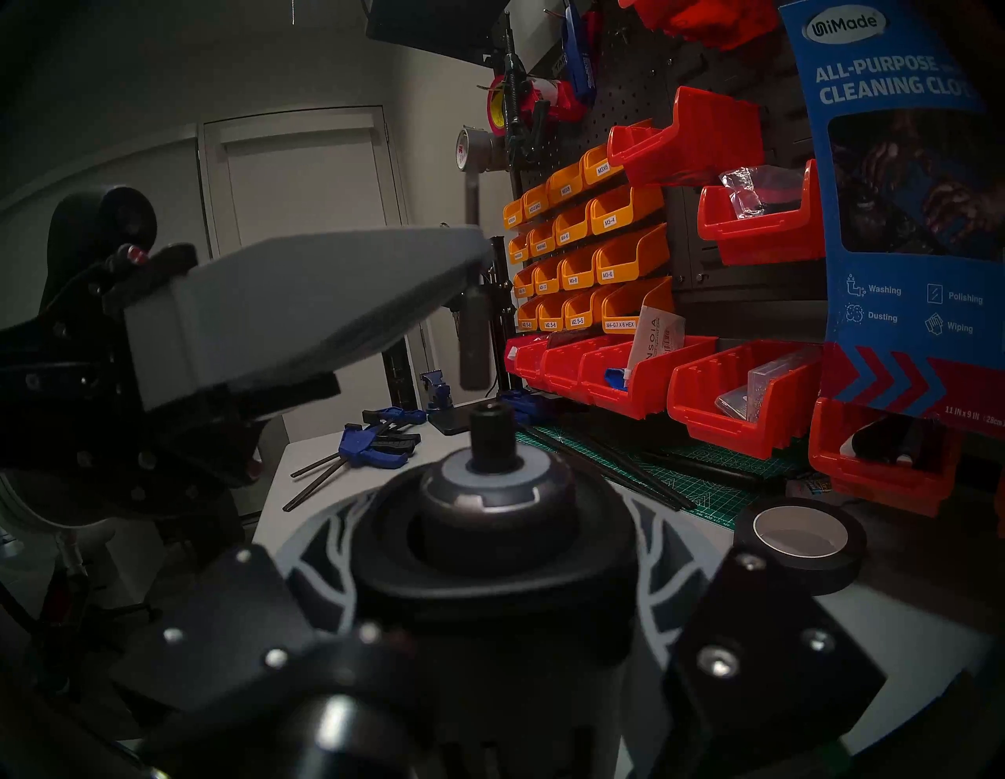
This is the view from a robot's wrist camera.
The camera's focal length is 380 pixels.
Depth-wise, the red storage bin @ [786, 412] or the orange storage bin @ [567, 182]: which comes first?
Should be the red storage bin.
